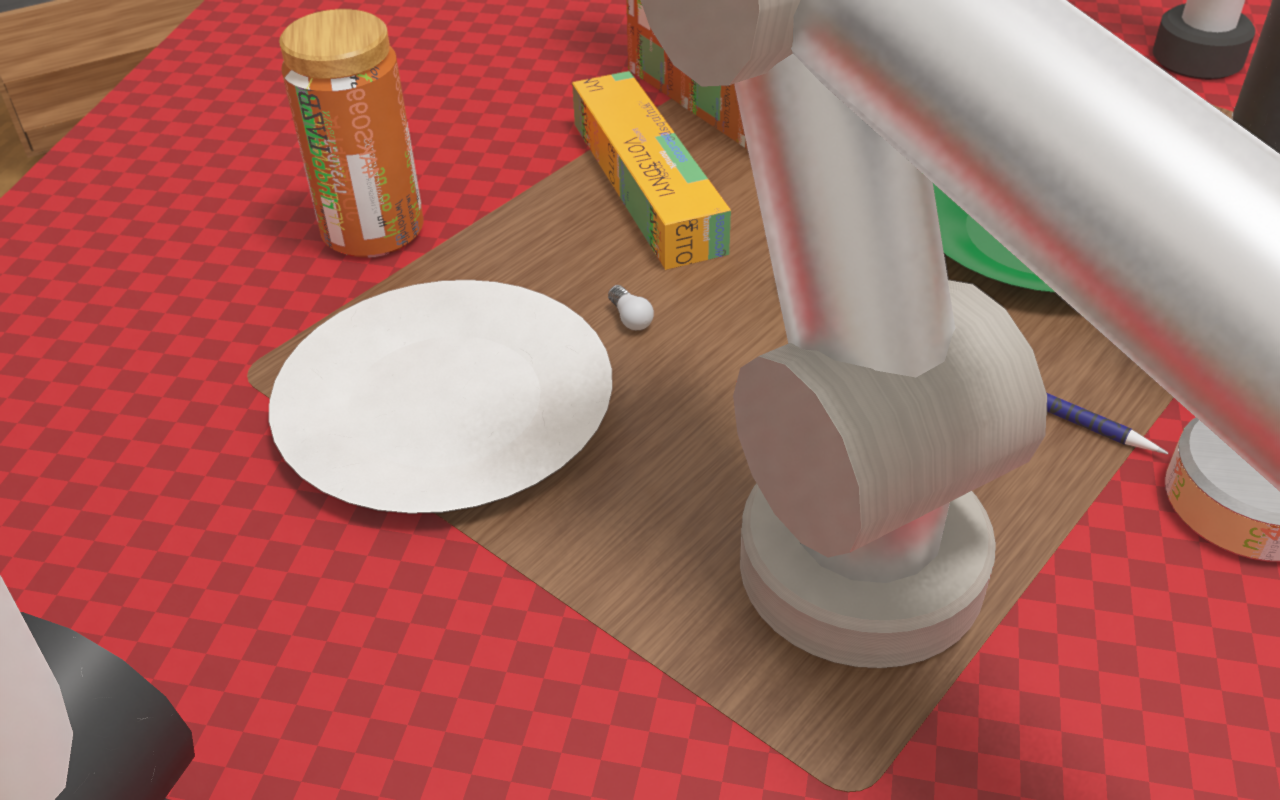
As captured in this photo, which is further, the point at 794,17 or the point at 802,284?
the point at 802,284

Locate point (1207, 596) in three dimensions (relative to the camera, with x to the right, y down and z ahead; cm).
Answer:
(28.0, 9.7, 61.0)

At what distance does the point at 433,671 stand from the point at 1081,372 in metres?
0.412

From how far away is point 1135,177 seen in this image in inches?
14.02

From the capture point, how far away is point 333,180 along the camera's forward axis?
781 mm

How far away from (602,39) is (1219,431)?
78.1 centimetres

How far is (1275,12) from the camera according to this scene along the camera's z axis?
591mm

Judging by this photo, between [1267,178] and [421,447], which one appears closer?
[1267,178]

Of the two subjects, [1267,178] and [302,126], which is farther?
[302,126]

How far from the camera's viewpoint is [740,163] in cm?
90.0

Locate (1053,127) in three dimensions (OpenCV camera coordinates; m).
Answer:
(0.124, -0.082, 0.372)

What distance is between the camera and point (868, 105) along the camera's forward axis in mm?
429

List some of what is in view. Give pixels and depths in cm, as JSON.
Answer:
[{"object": "bulb", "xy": [631, 308], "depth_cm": 75.2}, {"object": "box", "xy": [651, 171], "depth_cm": 82.8}]

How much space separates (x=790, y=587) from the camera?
0.574 meters

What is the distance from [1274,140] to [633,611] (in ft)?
1.281

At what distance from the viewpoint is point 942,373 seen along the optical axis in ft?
1.676

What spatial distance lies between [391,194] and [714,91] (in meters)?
0.264

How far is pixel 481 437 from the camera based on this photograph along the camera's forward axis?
69.4cm
